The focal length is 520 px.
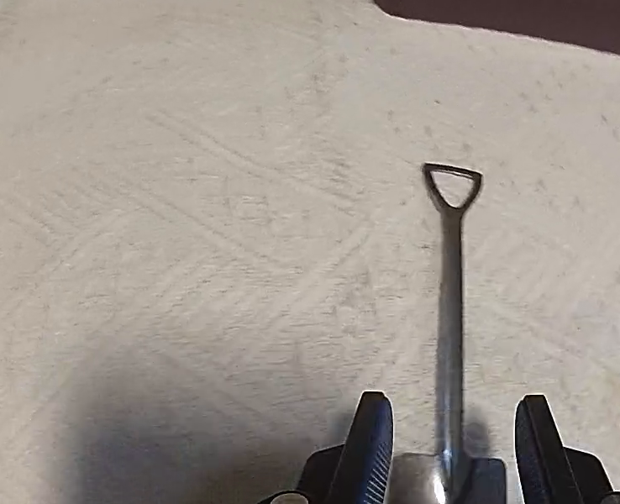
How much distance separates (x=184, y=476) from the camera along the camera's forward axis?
0.133 metres

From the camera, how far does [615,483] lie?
0.422ft

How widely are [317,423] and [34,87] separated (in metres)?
0.197

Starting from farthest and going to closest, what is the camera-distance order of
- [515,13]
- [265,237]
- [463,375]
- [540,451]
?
[515,13], [265,237], [463,375], [540,451]

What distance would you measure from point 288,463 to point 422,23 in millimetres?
220

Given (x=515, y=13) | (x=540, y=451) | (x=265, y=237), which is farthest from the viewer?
(x=515, y=13)

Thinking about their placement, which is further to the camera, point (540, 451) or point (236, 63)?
point (236, 63)

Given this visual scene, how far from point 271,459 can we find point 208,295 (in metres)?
0.055

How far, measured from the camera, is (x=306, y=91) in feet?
0.699

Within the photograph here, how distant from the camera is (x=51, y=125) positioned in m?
0.200

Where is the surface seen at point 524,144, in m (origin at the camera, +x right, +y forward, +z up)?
(0.090, 0.204, 0.047)

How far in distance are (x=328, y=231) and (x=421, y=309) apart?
4.1cm

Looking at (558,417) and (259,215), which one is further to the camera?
(259,215)

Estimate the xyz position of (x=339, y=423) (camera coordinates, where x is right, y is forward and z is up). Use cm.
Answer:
(0.7, 14.2, -4.9)

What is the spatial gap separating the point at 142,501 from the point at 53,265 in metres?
0.084

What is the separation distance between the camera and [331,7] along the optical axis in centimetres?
24.9

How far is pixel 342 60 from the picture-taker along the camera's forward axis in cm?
22.5

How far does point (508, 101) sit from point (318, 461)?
0.188 meters

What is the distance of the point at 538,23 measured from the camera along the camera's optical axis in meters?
0.243

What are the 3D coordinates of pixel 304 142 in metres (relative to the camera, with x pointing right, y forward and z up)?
(-0.003, 0.197, 0.042)

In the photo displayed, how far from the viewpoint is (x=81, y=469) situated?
13.2cm

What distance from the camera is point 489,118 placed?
211 mm

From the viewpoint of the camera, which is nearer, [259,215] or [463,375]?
[463,375]
